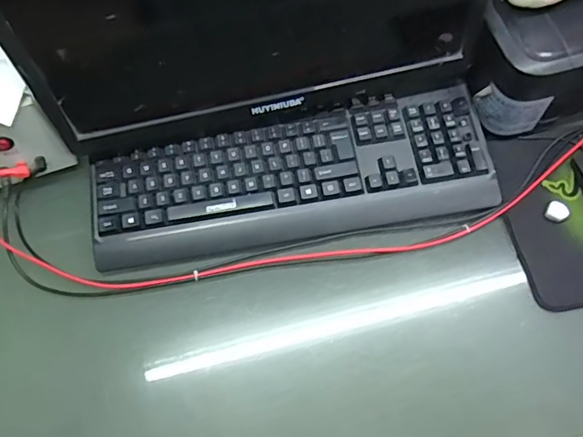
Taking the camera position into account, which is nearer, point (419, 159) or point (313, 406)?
point (313, 406)

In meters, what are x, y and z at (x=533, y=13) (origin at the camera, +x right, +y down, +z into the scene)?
(0.244, -0.207, 0.512)

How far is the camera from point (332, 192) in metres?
0.546

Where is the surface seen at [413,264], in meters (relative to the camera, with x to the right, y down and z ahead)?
(0.127, 0.048, 0.531)

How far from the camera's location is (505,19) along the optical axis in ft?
1.693

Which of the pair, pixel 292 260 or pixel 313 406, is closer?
pixel 313 406

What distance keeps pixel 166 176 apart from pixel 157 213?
0.043m

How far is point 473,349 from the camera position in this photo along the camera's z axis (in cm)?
49.6

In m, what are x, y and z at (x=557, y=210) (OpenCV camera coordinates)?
(0.286, -0.009, 0.545)

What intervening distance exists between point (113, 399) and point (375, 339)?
0.263 meters

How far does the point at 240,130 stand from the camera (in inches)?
22.58

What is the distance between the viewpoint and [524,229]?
544 millimetres

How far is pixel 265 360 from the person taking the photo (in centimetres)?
50.1

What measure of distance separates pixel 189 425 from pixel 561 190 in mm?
464

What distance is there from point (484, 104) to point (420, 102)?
2.79 inches

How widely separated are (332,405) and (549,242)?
284 millimetres

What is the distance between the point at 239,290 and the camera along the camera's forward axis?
53.1cm

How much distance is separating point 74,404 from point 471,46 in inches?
21.46

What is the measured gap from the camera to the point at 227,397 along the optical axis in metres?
0.490

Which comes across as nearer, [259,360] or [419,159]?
[259,360]

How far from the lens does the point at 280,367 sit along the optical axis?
49.7 centimetres
